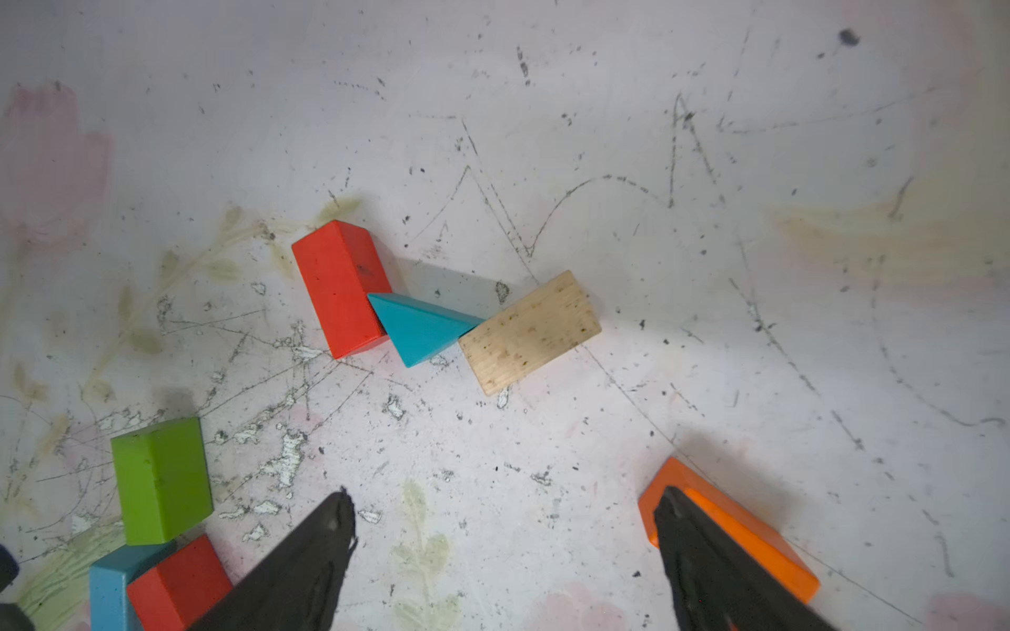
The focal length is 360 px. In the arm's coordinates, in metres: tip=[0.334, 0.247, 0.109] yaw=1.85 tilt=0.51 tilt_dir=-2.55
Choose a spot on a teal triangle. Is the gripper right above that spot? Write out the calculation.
Teal triangle: at (422, 327)
Going straight down, the gripper lands at: (533, 416)
Offset right in the picture ≈ -0.050 m
Offset up in the picture ≈ 0.044 m
Picture right, in the arm's axes = (cos(yaw), sin(yaw)) = (cos(1.85), sin(1.85)) = (-0.276, 0.961)
Picture up, in the arm's axes = (-sin(yaw), cos(yaw)) = (-0.961, -0.276)
Move = offset right × picture right + offset up × picture up = -0.050 × (-0.276, 0.961) + 0.044 × (-0.961, -0.276) = (-0.028, -0.060) m
Target = tip + move = (0.334, 0.247) + (-0.028, -0.060) = (0.306, 0.187) m
Length of the move = √((-0.028)² + (-0.060)²) = 0.066 m
Lined up (within 0.02 m)? 0.066 ≥ 0.02, so no
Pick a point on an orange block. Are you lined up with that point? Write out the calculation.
Orange block: at (342, 270)
Going straight down, the gripper lands at: (533, 416)
Offset right in the picture ≈ -0.091 m
Offset up in the picture ≈ 0.070 m
Picture right, in the arm's axes = (cos(yaw), sin(yaw)) = (cos(1.85), sin(1.85)) = (-0.276, 0.961)
Picture up, in the arm's axes = (-sin(yaw), cos(yaw)) = (-0.961, -0.276)
Move = offset right × picture right + offset up × picture up = -0.091 × (-0.276, 0.961) + 0.070 × (-0.961, -0.276) = (-0.042, -0.107) m
Target = tip + move = (0.334, 0.247) + (-0.042, -0.107) = (0.292, 0.140) m
Length of the move = √((-0.042)² + (-0.107)²) = 0.115 m
Lined up (within 0.02 m)? 0.115 ≥ 0.02, so no
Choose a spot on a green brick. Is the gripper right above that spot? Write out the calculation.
Green brick: at (159, 461)
Going straight down, the gripper lands at: (533, 416)
Offset right in the picture ≈ -0.218 m
Offset up in the picture ≈ -0.031 m
Picture right, in the arm's axes = (cos(yaw), sin(yaw)) = (cos(1.85), sin(1.85)) = (-0.276, 0.961)
Picture up, in the arm's axes = (-sin(yaw), cos(yaw)) = (-0.961, -0.276)
Move = offset right × picture right + offset up × picture up = -0.218 × (-0.276, 0.961) + (-0.031) × (-0.961, -0.276) = (0.090, -0.201) m
Target = tip + move = (0.334, 0.247) + (0.090, -0.201) = (0.424, 0.046) m
Length of the move = √(0.090² + (-0.201)²) = 0.220 m
Lined up (within 0.02 m)? 0.220 ≥ 0.02, so no
